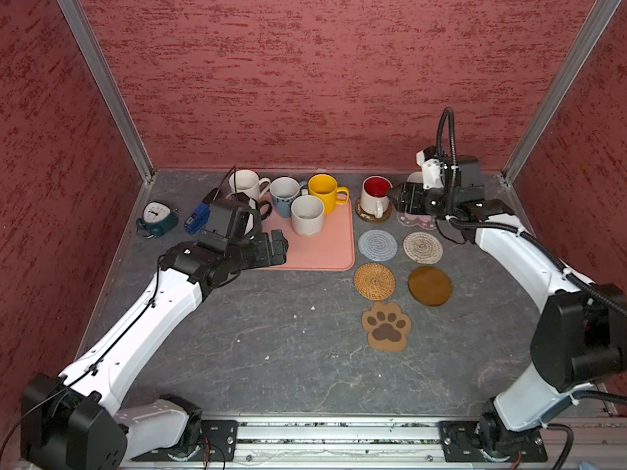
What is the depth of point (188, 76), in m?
1.01
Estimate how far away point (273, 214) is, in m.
1.11
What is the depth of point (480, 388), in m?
0.83
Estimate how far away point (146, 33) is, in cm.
92.3
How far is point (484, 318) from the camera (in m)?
0.93
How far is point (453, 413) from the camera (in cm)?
80.0
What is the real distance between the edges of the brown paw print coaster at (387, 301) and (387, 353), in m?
0.12
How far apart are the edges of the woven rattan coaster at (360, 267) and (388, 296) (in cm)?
10.1
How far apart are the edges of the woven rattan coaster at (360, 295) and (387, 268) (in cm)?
10.6
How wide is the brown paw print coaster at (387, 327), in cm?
12.1
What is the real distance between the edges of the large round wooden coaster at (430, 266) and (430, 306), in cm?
10.7
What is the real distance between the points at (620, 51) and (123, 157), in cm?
129.9
